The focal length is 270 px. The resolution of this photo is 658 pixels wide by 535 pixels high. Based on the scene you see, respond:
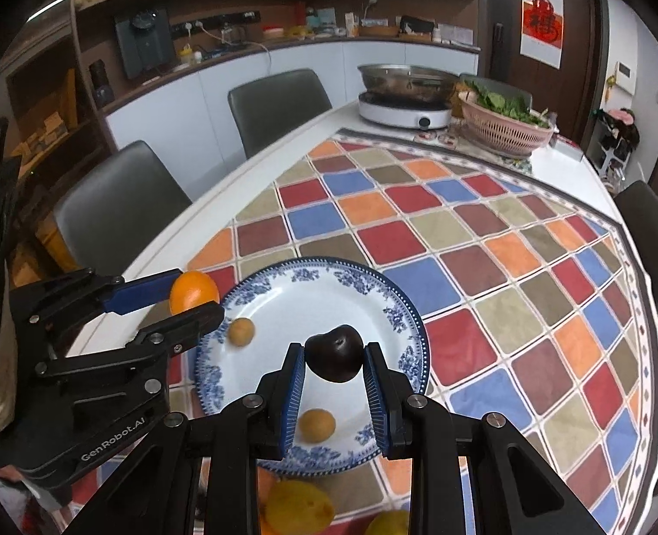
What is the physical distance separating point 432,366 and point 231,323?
0.192 metres

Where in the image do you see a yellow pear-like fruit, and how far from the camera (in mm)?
(298, 508), 118 mm

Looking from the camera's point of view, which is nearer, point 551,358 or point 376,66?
point 551,358

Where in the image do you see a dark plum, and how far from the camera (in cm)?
(335,359), 11.1 cm

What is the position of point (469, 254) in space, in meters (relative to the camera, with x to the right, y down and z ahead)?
(0.174, -0.017, 0.300)

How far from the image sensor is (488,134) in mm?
453

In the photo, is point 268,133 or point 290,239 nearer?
point 290,239

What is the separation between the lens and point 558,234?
313 millimetres

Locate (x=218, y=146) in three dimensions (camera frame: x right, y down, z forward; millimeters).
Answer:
(-449, -495, 945)

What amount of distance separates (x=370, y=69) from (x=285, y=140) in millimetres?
283

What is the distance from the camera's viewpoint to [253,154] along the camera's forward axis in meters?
0.703

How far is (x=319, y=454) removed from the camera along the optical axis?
0.170m

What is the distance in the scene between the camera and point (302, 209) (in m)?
0.384

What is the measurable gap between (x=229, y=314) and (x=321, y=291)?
10.0 centimetres

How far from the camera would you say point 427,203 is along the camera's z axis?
14.64 inches

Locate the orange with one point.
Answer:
(194, 291)

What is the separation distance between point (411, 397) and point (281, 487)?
0.137 meters

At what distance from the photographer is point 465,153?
1.586 ft

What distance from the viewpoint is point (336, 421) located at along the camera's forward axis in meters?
0.193

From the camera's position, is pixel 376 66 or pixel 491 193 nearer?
pixel 491 193

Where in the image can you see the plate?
(321,293)
